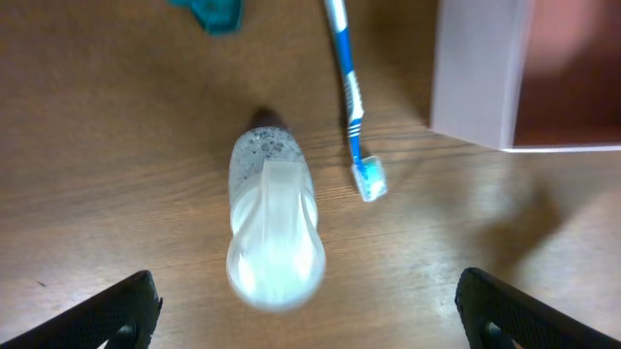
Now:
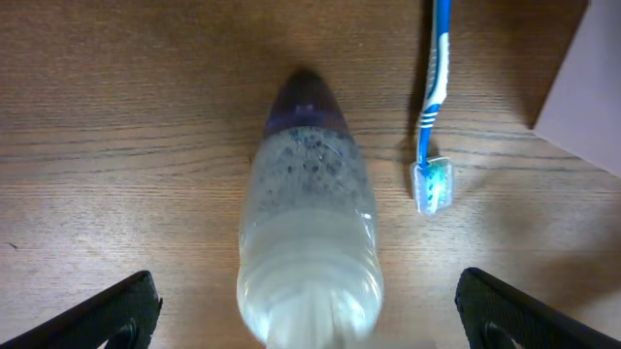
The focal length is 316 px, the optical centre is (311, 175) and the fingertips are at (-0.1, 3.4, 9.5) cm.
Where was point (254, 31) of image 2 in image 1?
[225, 88]
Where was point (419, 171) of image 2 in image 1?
[357, 169]
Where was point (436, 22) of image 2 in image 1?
[342, 66]
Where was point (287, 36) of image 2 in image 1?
[248, 88]
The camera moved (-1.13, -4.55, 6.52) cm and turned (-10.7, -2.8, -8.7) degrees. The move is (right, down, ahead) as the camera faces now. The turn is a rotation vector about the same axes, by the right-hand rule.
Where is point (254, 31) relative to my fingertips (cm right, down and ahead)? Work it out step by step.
Match in image 1: (225, 88)
Lens distortion: small
Corrected for the turn = (225, 88) rotated by (10.7, 2.8, 8.7) degrees = (255, 10)
Disparity in y = 10 - 31 = -21 px
Pixels from centre = 10 - 175 = -165 px
Depth = (focal length · move down - pixels from centre · move ahead) / disparity = (316 · (-4.55) - (-165) · 6.52) / (-21) = (-1437.8 - (-1075.8)) / (-21) = -362 / (-21) = 17.2 cm
Right of the camera = (x - centre x) · depth / focal length = (254 - 311) · 17.2 / 316 = -3.1 cm
Down from the camera = (y - centre y) · depth / focal length = (31 - 175) · 17.2 / 316 = -7.8 cm
From the fingertips = (right, down, depth) - fingertips = (-3.1, -7.8, 17.2) - (-0.1, 3.4, 9.5) = (-3.0, -11.2, 7.7) cm
Is that point where the fingertips would close? no
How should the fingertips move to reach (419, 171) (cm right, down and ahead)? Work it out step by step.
Match in image 1: (357, 169)
Lens distortion: small
Corrected for the turn = (357, 169) rotated by (10.7, 2.8, 8.7) degrees = (379, 117)
Disparity in y = 117 - 171 = -54 px
Pixels from centre = 117 - 175 = -58 px
Depth = (focal length · move down - pixels from centre · move ahead) / disparity = (316 · (-4.55) - (-58) · 6.52) / (-54) = (-1437.8 - (-378.16)) / (-54) = -1059.64 / (-54) = 19.6 cm
Right of the camera = (x - centre x) · depth / focal length = (419 - 311) · 19.6 / 316 = 6.7 cm
Down from the camera = (y - centre y) · depth / focal length = (171 - 175) · 19.6 / 316 = -0.2 cm
From the fingertips = (right, down, depth) - fingertips = (6.7, -0.2, 19.6) - (-0.1, 3.4, 9.5) = (6.8, -3.6, 10.1) cm
Is that point where the fingertips would close? no
